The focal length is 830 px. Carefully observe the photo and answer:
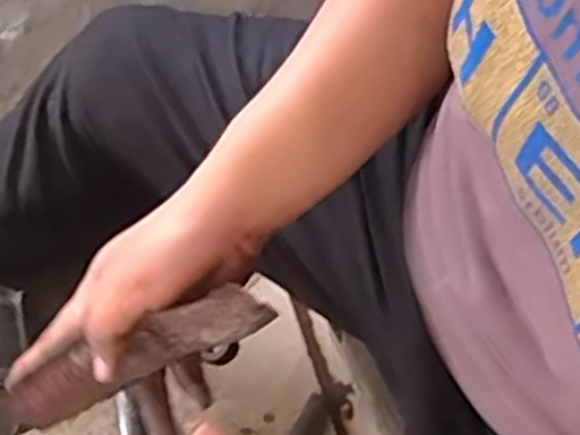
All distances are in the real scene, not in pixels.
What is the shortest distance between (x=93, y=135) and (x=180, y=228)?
305mm

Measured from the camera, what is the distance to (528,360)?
16.32 inches

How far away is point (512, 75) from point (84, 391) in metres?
0.315

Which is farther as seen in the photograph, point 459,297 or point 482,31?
point 459,297

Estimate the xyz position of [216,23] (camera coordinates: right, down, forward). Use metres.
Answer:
(-0.064, -0.170, 0.722)

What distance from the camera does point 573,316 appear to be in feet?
1.182

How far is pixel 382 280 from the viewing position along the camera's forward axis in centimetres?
61.7

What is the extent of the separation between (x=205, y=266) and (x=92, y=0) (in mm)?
817

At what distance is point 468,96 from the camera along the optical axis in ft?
1.231

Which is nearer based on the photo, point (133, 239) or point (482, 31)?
point (482, 31)

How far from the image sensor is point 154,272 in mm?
459

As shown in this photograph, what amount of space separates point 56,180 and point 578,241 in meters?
0.569

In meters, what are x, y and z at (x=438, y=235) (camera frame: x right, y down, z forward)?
(0.082, 0.010, 0.465)

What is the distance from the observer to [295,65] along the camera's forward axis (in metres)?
0.513

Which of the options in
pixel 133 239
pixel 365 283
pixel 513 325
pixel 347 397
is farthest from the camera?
pixel 347 397

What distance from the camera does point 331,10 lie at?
520 millimetres

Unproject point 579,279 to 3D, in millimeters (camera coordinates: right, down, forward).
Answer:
(119, 26, 350)

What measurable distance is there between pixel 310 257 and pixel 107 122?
220 millimetres

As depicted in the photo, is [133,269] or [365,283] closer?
[133,269]

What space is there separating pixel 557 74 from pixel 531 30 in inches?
0.85

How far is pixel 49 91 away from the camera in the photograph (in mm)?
782

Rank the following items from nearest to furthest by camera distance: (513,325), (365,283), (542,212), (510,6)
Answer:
(510,6)
(542,212)
(513,325)
(365,283)

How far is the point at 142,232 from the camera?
1.551 feet
